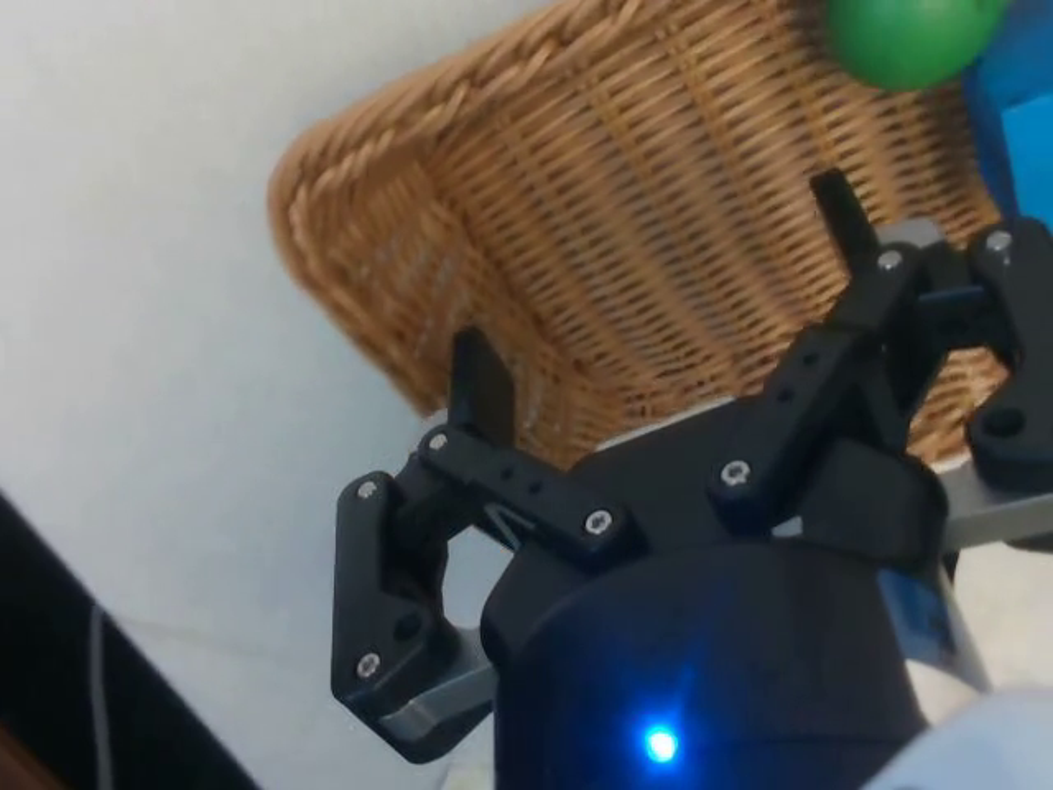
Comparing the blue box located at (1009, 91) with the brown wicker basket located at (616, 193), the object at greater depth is the brown wicker basket.
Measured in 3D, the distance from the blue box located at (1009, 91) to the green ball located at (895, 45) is 29 millimetres.
